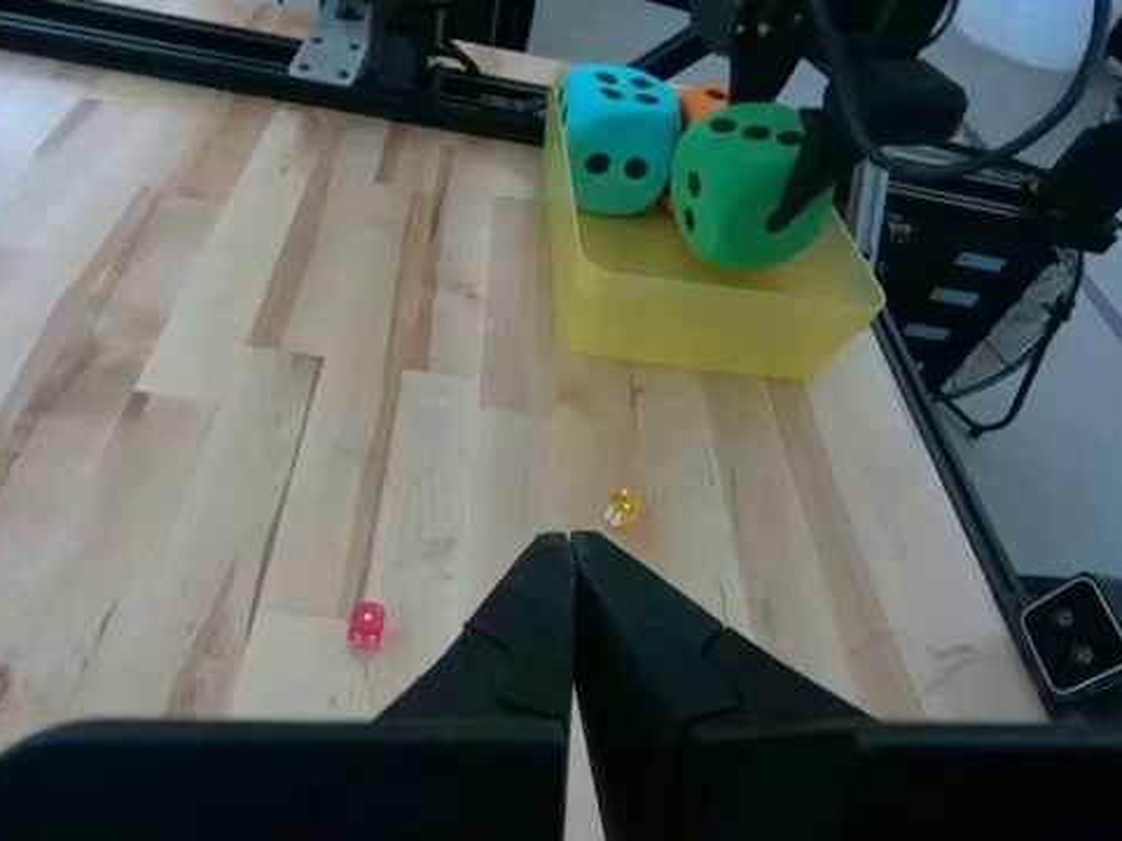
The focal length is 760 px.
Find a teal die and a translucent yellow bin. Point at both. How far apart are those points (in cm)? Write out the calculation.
Teal die: at (618, 103), depth ≈ 51.0 cm
Translucent yellow bin: at (660, 307), depth ≈ 42.5 cm
Gap in the image plane ≈ 15.2 cm
Depth gap = 51.0 - 42.5 = 8.5 cm
Straight-line distance = √(gap in the image plane² + depth gap²) = √(15.2² + 8.5²) = 17.4 cm
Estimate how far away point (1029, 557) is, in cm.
162.8
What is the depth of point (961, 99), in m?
0.37
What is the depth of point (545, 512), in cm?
37.5
